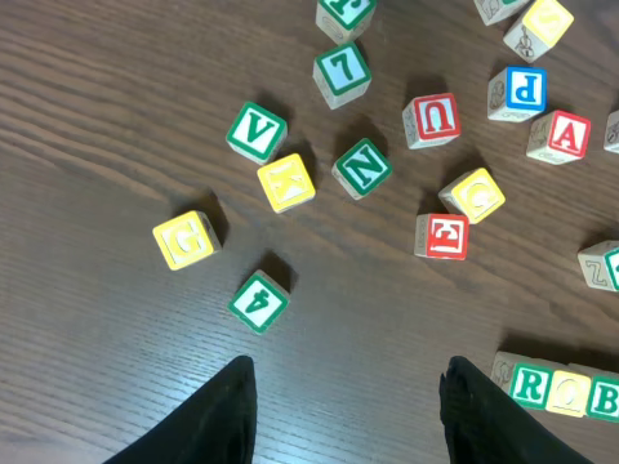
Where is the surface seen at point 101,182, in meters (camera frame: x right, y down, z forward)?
(-0.144, -0.035, 0.304)

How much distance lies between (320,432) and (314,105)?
0.241 meters

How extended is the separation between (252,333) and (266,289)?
48mm

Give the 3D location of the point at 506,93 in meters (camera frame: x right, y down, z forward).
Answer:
(0.139, -0.098, 0.283)

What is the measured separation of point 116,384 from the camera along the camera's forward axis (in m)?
0.304

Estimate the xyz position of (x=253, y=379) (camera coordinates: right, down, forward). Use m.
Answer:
(-0.013, 0.034, 0.097)

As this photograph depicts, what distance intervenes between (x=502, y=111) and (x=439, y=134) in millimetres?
55

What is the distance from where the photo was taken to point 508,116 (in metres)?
0.300

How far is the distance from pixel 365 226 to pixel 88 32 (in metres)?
0.238

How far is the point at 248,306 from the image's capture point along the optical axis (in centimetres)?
27.7

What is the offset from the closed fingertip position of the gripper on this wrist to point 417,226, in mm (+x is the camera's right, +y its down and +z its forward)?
(73, -38, 211)

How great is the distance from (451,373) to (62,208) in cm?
30.0

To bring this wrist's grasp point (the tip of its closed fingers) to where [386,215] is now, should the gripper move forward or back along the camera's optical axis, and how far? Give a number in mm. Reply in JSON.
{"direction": "forward", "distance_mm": 215}

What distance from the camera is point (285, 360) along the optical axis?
1.008 ft

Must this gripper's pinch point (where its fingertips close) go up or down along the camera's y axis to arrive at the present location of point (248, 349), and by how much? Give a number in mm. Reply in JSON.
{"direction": "down", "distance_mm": 51}

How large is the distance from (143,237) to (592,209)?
13.48 inches

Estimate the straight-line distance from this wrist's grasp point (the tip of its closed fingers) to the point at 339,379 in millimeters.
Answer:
227

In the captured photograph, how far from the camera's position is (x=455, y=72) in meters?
0.312

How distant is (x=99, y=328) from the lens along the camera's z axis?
11.96 inches

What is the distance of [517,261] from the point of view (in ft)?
1.025

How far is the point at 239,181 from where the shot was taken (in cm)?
30.7

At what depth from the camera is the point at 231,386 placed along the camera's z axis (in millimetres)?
82
